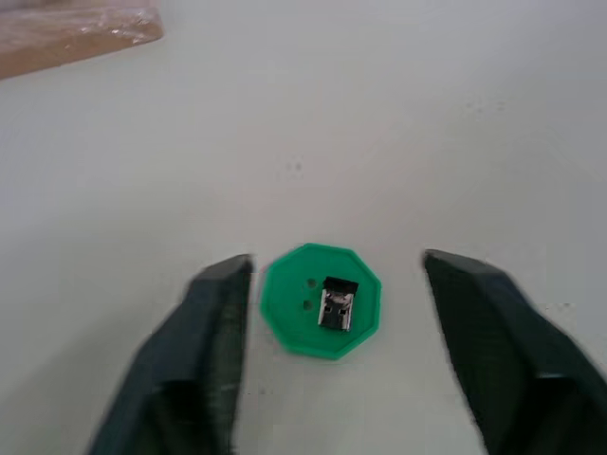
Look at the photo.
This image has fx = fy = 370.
The green octagonal disc @ (294, 309) has a width of 0.047 metres.
Going straight from the receiver @ (335, 305) to the green octagonal disc @ (294, 309) covers 0.016 metres.
Along the camera's viewing axis, the receiver @ (335, 305) is 0.142 metres out.
